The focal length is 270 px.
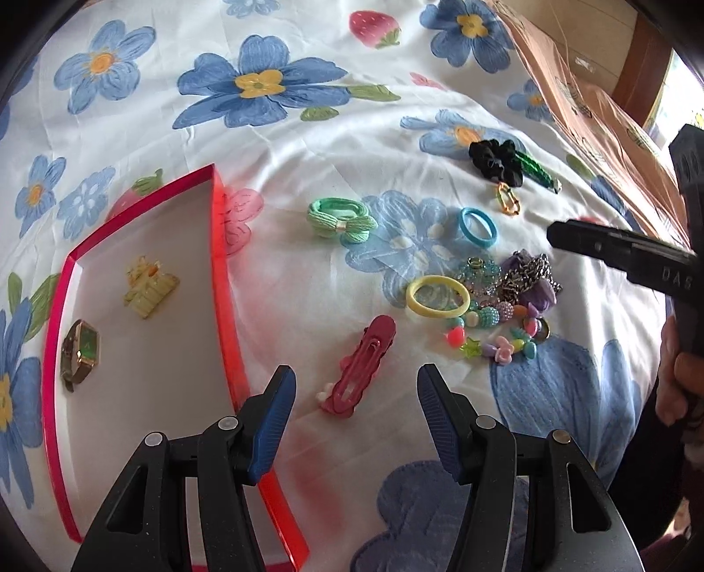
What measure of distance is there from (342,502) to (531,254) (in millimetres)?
223

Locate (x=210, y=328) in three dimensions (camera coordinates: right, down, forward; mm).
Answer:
(-90, 17, 150)

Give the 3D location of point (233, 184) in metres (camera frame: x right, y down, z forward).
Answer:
(-0.111, -0.106, 0.211)

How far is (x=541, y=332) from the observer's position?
154mm

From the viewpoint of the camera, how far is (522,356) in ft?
0.48

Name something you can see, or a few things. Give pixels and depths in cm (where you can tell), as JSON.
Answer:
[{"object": "yellow ring", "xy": [436, 296]}, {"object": "bead bracelet", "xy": [497, 335]}, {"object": "pink hair clip", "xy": [361, 365], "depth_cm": 13.8}, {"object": "watch", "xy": [82, 352]}, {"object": "red-rimmed box", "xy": [229, 308]}, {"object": "green bow tie", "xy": [341, 218]}]

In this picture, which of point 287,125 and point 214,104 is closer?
point 287,125

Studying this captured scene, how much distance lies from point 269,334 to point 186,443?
0.09m

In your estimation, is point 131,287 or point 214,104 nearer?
point 131,287

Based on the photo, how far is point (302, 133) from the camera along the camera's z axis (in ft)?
0.79

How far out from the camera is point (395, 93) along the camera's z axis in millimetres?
331

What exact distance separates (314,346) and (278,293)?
4.3 centimetres

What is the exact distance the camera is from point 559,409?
12.4 centimetres

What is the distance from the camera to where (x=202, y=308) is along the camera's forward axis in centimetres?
15.7

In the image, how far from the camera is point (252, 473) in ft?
0.19

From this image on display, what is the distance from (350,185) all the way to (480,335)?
15.4 centimetres

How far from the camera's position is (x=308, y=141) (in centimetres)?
23.4

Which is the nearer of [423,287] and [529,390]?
[529,390]
